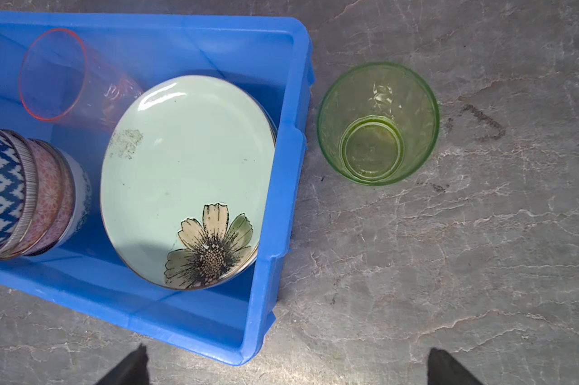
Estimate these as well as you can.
Would a gripper nudging the green translucent cup straight to the image's vertical midline push it left or right?
Answer:
Left
Is the claim 'the green translucent cup is not on the left side of the photo' correct?
Answer:
Yes
